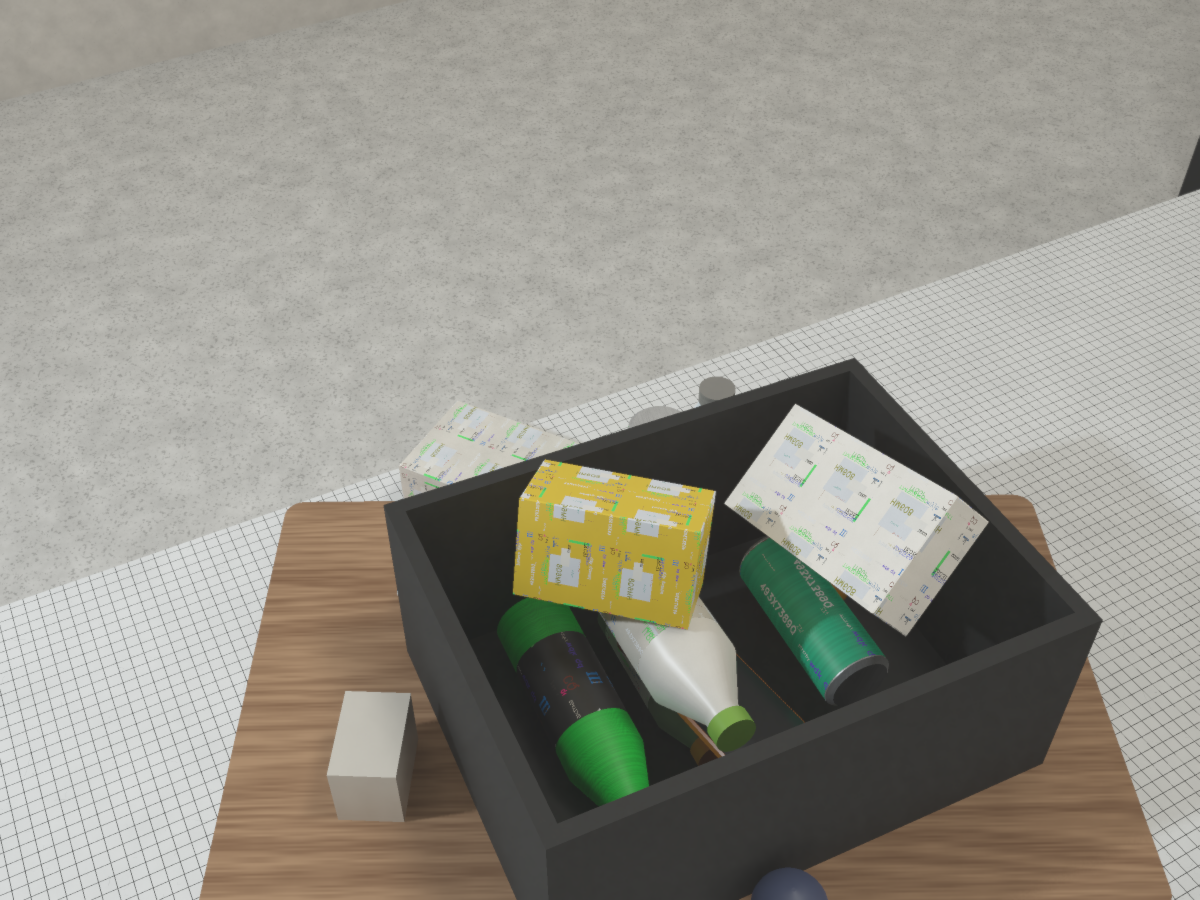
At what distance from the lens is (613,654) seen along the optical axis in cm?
104.6

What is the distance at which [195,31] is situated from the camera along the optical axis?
3211 mm

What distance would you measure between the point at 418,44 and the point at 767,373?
89.58 inches

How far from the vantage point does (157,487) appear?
6.994 feet

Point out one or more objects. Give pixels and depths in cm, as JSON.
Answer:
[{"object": "bottle", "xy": [574, 700], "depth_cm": 94.0}, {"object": "box", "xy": [613, 543], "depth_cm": 87.7}]

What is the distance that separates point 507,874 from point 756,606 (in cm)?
31.2

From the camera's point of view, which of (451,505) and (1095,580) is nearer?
(451,505)

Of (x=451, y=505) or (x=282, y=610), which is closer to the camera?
(x=451, y=505)

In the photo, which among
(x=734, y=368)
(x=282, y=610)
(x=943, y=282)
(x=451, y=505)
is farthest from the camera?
(x=943, y=282)

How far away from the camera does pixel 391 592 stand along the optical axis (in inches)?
43.18

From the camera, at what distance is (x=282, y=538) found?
114.2 centimetres

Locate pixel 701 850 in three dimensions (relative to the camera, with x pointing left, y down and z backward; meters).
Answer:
(-0.064, 0.254, -0.822)

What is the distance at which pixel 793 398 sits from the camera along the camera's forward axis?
1.036 m

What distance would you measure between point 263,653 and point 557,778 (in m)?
0.268

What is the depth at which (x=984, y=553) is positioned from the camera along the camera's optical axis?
3.091 ft

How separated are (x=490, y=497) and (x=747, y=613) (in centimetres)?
25.5

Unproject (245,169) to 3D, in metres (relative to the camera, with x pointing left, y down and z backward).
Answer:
(0.777, -0.615, -2.846)

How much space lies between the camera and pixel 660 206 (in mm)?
2740
